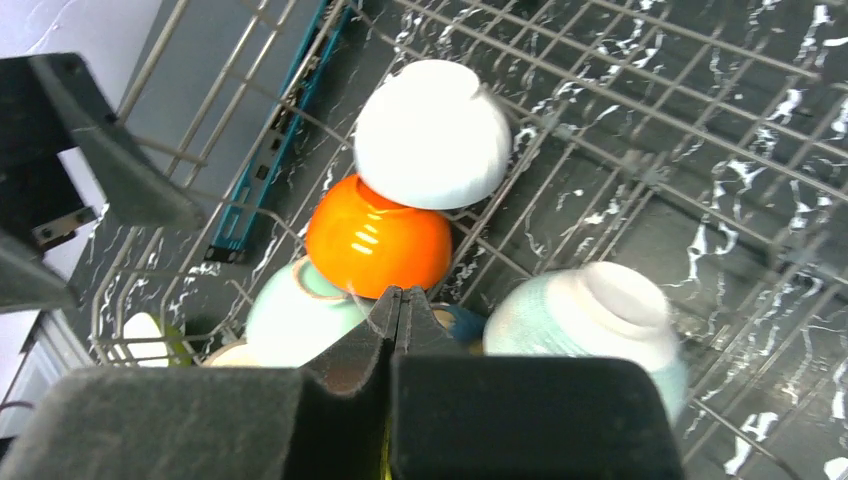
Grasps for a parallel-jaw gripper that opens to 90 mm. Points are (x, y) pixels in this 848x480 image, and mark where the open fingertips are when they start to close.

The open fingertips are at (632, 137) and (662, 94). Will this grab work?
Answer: Yes

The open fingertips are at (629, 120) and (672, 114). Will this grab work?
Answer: No

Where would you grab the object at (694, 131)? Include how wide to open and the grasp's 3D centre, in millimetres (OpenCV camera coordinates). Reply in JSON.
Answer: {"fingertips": [[639, 132], [660, 101]], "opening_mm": 29, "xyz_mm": [180, -101, 343]}

